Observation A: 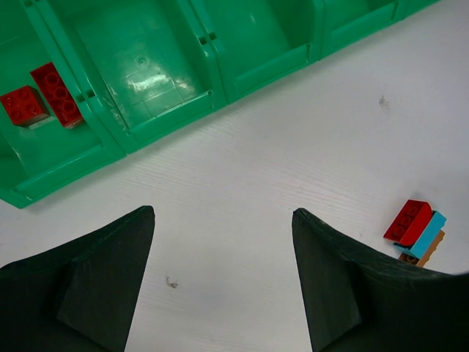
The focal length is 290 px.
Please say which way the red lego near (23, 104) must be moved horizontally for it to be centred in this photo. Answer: right
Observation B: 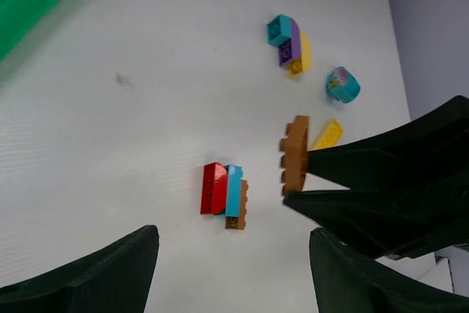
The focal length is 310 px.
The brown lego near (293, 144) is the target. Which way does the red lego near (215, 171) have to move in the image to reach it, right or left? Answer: right
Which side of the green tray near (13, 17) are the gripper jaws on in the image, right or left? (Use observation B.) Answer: right
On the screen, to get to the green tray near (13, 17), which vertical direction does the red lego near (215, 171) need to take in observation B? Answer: up
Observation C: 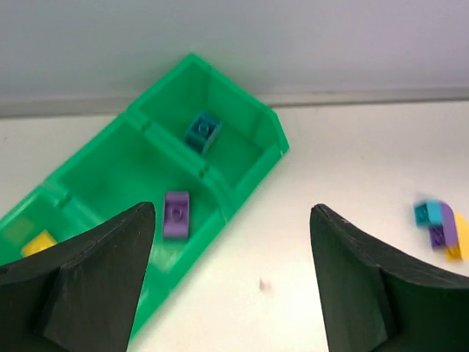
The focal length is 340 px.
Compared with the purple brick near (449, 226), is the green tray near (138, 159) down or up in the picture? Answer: up
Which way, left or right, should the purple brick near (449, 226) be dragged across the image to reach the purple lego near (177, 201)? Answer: left
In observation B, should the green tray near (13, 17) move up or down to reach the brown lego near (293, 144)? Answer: down
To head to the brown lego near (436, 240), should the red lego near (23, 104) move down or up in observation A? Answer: down
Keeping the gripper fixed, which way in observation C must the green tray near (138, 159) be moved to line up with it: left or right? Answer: right
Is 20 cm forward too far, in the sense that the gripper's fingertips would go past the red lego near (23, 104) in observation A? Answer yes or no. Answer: yes
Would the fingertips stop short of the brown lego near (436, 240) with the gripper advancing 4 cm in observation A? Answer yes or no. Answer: yes
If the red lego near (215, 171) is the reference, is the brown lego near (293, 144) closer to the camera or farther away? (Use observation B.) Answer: closer
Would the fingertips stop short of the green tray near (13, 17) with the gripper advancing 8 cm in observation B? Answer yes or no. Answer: yes
